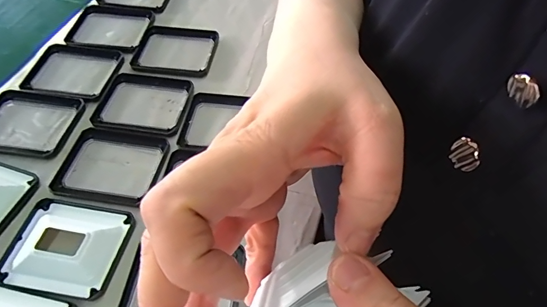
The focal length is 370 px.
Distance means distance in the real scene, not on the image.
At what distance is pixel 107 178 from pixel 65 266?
80 millimetres

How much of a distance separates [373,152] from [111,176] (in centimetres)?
26.5

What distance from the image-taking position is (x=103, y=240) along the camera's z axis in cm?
28.9

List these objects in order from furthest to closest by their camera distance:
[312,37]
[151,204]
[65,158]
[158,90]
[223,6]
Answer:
[223,6] → [158,90] → [65,158] → [312,37] → [151,204]

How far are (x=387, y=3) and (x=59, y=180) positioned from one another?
0.953 feet

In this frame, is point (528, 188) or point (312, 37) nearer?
point (528, 188)

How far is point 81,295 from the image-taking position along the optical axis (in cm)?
27.0

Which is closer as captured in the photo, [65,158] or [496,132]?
[496,132]

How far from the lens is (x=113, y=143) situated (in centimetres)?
34.9

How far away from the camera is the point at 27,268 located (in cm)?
28.2

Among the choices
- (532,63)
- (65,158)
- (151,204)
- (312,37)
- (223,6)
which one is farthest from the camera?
(223,6)

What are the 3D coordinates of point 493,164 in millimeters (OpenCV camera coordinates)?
(93, 5, 147)

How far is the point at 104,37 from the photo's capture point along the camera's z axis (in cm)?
43.9

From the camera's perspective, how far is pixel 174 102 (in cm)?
37.9

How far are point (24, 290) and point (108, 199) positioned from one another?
3.23 inches

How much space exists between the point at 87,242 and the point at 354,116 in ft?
0.768

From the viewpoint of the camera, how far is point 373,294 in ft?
0.399

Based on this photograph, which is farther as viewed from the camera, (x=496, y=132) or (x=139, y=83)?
(x=139, y=83)

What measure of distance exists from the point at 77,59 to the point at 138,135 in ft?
0.420

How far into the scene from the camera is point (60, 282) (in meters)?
0.274

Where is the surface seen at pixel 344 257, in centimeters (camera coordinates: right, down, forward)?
(2.6, 3.8, 13.1)

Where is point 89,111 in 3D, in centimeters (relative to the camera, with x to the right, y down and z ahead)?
(-17.1, -3.9, 37.4)

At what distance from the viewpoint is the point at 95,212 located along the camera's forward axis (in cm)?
30.8
